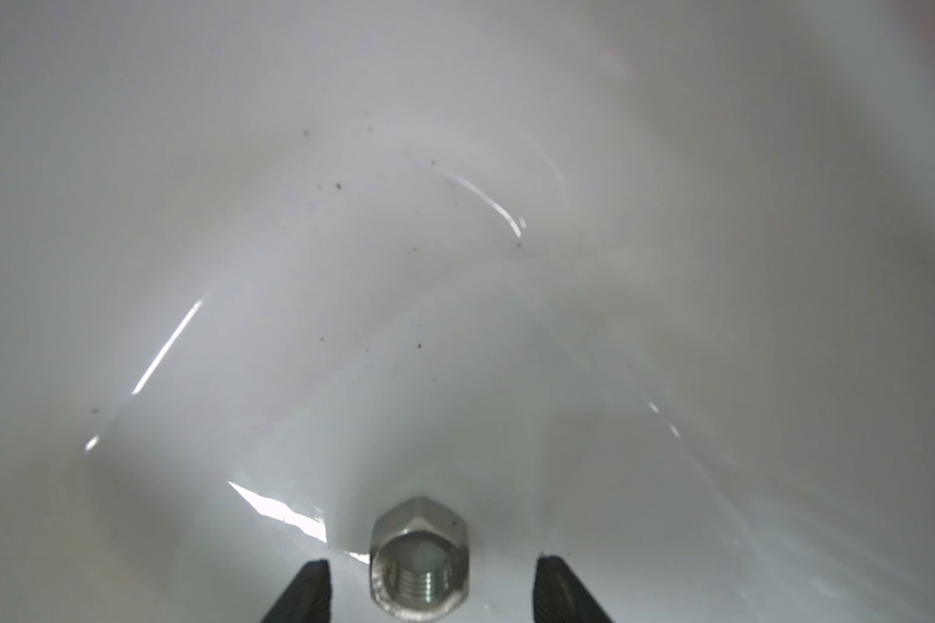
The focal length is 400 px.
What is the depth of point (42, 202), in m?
0.088
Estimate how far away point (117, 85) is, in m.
0.083
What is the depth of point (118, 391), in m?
0.096
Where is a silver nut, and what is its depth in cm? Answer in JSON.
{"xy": [420, 550], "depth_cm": 10.2}
